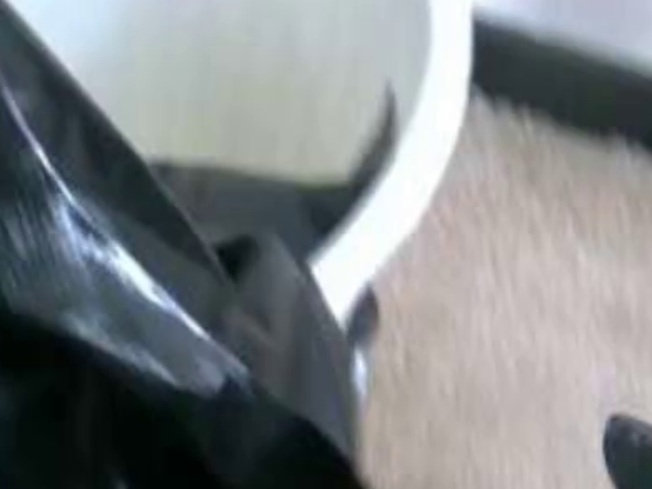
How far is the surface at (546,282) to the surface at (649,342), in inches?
I'd say 2.8 inches.
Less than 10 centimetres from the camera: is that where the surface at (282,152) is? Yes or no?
no
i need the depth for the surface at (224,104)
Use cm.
Somewhere near 35.4 centimetres.
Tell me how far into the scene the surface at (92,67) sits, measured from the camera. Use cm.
The surface at (92,67) sits about 36.5 centimetres away.
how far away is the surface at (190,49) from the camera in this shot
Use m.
The camera is 0.354 metres from the surface at (190,49).
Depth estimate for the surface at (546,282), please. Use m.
Somewhere near 0.567 metres.
